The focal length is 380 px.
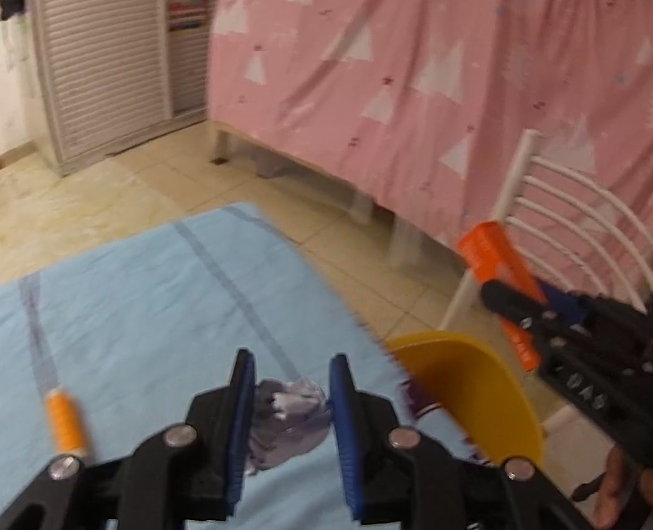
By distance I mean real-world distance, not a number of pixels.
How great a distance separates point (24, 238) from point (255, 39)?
1366 millimetres

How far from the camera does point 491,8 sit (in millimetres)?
938

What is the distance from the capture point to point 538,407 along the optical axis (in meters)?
1.081

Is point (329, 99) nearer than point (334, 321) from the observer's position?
No

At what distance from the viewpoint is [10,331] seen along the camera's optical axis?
23.5 cm

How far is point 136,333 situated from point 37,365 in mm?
87

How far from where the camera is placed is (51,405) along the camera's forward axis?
7.53 inches

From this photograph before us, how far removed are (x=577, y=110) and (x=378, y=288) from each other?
0.975 m

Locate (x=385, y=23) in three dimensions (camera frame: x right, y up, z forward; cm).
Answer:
(22.8, 85.7, 116.6)

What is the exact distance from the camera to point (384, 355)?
0.283 meters

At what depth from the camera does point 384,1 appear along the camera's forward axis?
3.699ft

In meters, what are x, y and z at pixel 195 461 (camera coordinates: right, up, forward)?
(-0.027, -0.041, 0.069)

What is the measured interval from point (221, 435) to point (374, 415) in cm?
3.8

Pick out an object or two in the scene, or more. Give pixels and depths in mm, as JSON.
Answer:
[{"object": "yellow chair", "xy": [472, 387], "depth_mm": 465}, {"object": "crumpled grey-white wrapper", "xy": [288, 425], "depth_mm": 104}]

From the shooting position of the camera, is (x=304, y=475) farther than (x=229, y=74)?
No

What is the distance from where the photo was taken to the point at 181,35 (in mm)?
1902

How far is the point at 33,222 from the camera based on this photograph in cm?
142.8

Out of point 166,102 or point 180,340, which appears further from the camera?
point 166,102
